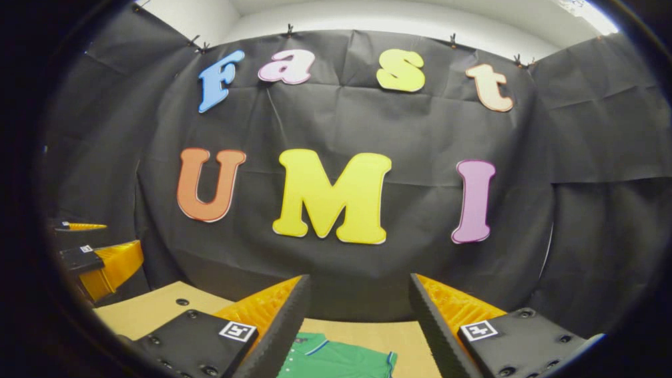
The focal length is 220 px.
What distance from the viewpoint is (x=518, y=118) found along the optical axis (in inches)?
23.81

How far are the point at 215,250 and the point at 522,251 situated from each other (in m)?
1.107

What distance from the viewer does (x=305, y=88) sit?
2.357 ft

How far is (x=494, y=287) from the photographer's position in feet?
1.804

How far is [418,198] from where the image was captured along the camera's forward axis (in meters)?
0.618

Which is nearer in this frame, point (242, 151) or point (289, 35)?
point (242, 151)

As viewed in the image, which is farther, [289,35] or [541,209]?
[289,35]

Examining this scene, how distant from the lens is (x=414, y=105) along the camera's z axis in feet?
2.258

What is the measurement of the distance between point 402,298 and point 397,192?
0.398 meters

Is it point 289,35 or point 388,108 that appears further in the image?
point 289,35

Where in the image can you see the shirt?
[331,376]

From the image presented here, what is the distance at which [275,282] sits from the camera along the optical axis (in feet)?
2.036

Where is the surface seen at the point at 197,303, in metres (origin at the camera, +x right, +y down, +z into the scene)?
(-0.507, 0.459, 0.537)

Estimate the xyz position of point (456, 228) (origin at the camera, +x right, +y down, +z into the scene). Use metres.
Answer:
(0.374, 0.143, 0.589)

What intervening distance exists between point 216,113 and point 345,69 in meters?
0.546

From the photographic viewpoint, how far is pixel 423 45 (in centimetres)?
74.2

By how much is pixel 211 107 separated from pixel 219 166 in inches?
11.77

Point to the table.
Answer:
(410,365)

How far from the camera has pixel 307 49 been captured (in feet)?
2.530
